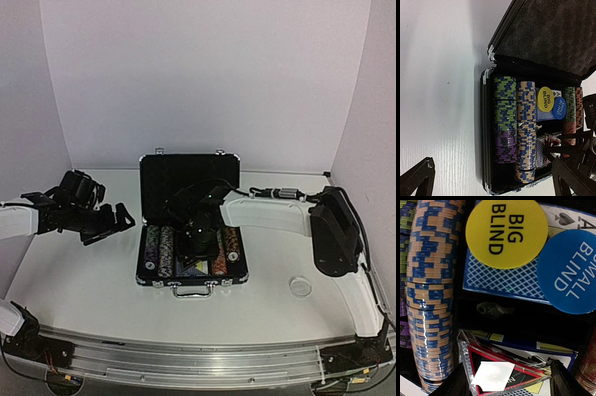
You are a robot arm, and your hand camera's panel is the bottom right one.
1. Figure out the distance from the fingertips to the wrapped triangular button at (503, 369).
About 0.8 cm.
